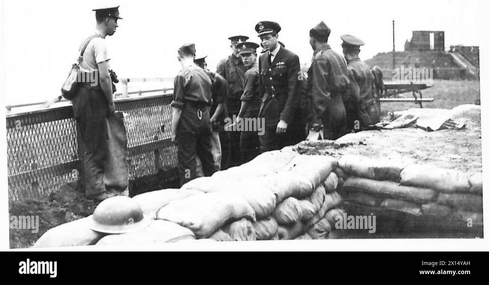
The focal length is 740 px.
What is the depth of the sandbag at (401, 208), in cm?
518.8
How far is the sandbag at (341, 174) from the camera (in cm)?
538.3
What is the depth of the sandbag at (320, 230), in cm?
516.0
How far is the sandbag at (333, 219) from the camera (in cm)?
522.7
